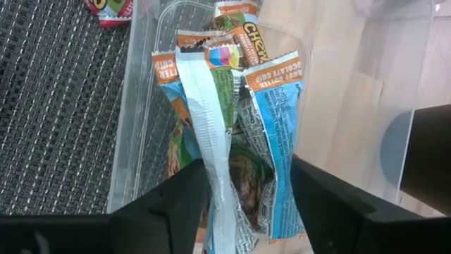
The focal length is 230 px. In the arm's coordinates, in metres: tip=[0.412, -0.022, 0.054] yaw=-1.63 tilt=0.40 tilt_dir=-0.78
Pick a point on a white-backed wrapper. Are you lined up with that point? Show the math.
White-backed wrapper: at (211, 147)
Going straight down, the gripper lands at: (233, 157)
Offset right in the picture ~ -0.020 m
Offset up in the picture ~ 0.010 m
Picture right, in the arm's axes = (cos(yaw), sin(yaw)) = (cos(-1.63), sin(-1.63)) = (-0.059, -0.998)
Picture up, in the arm's axes = (-sin(yaw), cos(yaw)) = (0.998, -0.059)
Move = offset right * picture right + offset up * picture up = -0.020 * (-0.059, -0.998) + 0.010 * (0.998, -0.059) = (0.011, 0.019) m
Target = tip + move = (0.412, -0.022) + (0.011, 0.019) = (0.423, -0.003) m
Distance to move = sqrt(0.011**2 + 0.019**2) = 0.022 m
Lined up (within 0.02 m)? 0.022 >= 0.02, so no
